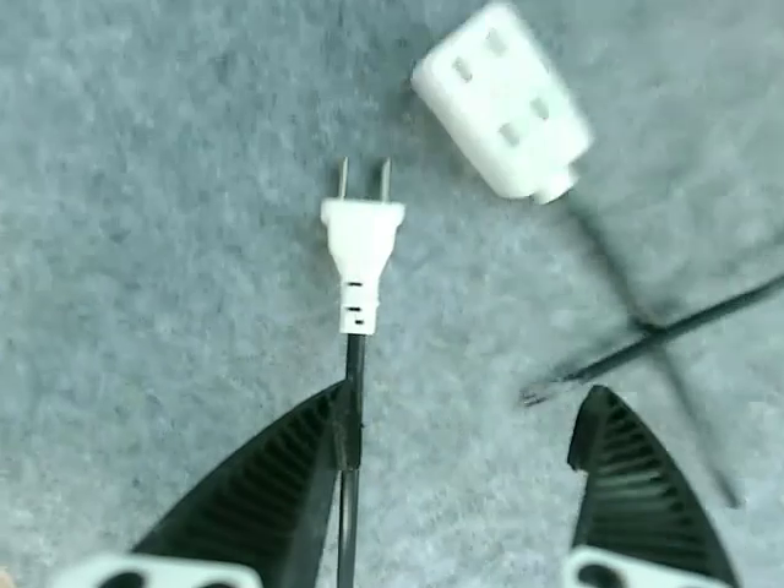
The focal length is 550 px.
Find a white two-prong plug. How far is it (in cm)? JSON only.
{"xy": [361, 251], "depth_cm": 15.7}
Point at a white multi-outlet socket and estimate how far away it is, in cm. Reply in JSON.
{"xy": [505, 101], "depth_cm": 15.0}
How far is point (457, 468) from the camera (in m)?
0.19
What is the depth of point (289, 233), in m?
0.17
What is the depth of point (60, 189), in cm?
15.7
